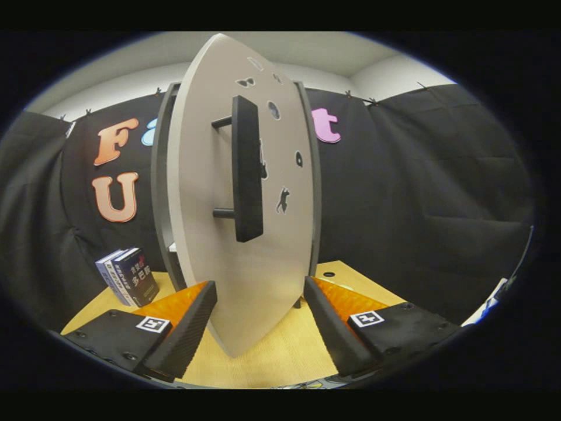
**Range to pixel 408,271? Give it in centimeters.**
103.5 centimeters

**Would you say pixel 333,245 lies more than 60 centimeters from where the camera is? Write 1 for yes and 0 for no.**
1

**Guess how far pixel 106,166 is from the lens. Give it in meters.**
0.690 meters

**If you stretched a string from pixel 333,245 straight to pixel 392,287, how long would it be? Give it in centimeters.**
66.2 centimeters

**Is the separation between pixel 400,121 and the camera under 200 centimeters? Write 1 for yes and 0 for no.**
1

